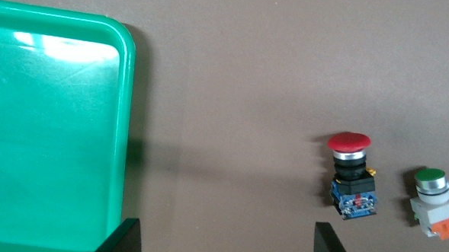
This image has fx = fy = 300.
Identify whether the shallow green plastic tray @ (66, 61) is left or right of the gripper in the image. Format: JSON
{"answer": "left"}
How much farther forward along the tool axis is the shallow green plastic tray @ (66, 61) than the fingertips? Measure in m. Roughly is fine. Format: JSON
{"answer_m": 0.12}
